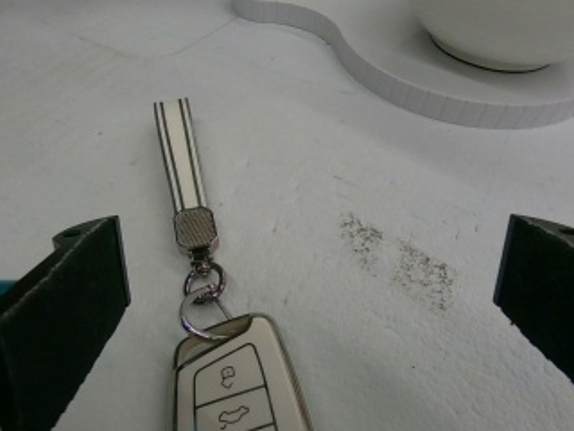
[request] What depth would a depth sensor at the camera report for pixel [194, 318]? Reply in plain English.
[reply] It's 13.8cm away.
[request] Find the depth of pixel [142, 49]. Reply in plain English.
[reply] Looks like 25.5cm.
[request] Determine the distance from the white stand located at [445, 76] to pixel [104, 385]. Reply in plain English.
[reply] Just about 22.3cm.
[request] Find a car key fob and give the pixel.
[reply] [243, 385]
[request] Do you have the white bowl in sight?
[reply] yes
